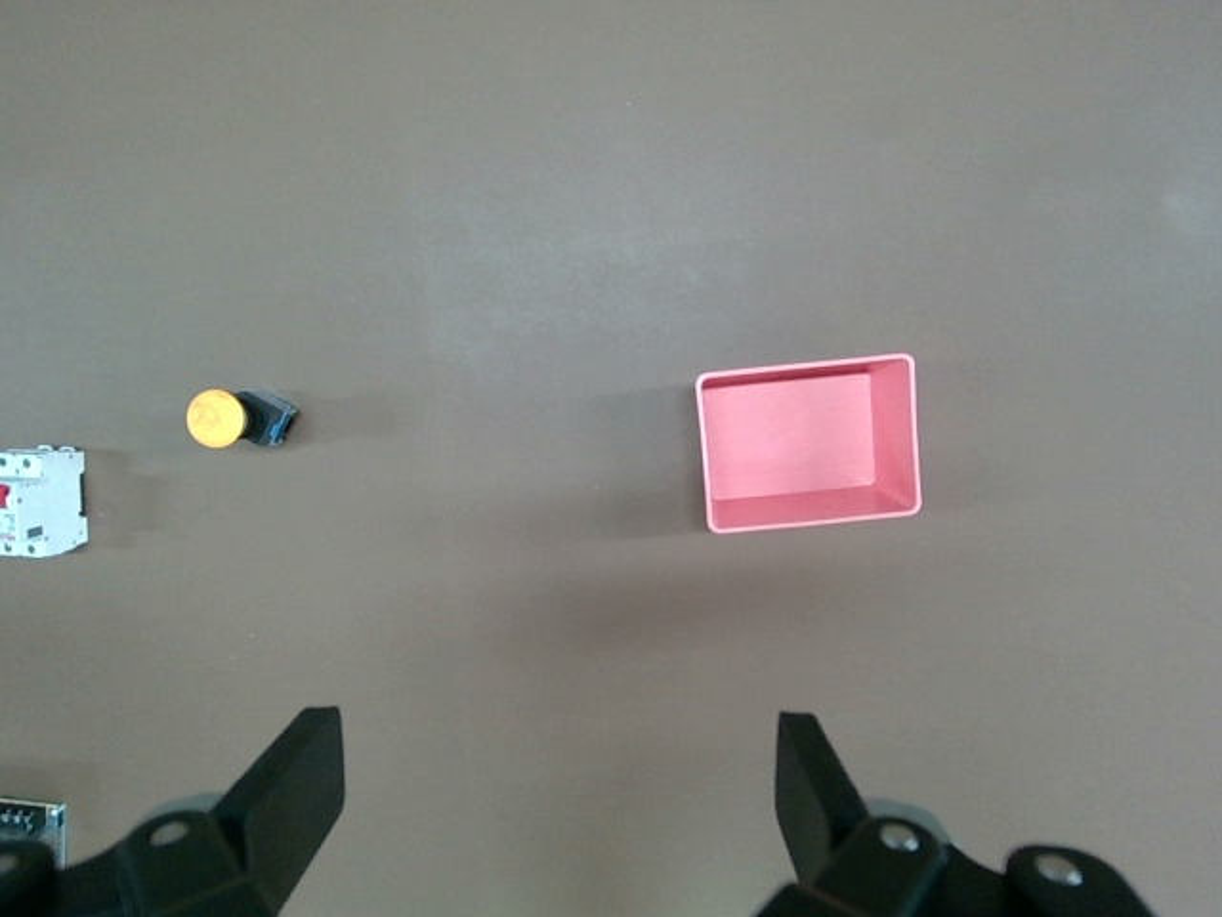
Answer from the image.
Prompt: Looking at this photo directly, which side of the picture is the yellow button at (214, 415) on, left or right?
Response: Left

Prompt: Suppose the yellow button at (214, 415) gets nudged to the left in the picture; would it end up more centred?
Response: No

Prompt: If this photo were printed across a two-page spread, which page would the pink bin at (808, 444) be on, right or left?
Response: Right

